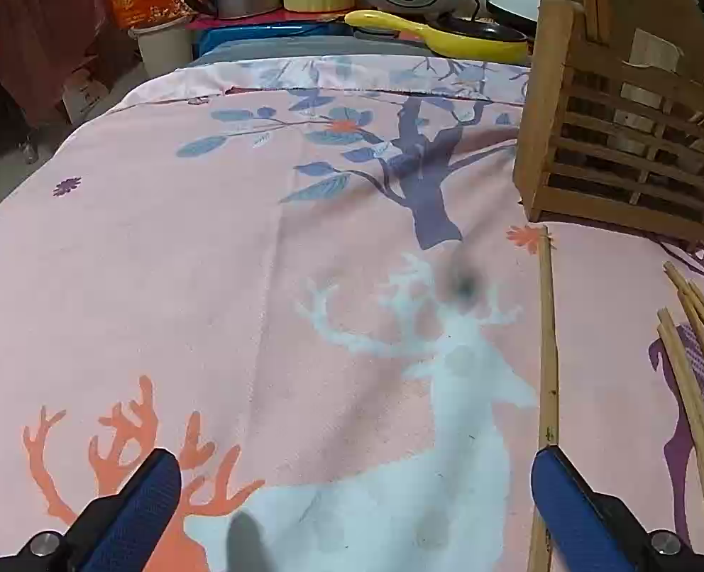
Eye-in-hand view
Could you figure out which of point (531, 244) and the single chopstick at (543, 415) is farther away?
=> Point (531, 244)
Using depth, how far is the single chopstick at (543, 415) from point (106, 534)? Round it.
=> 16 cm
Are the camera and point (623, 317) separated by more than 10 cm? Return a boolean.
=> True
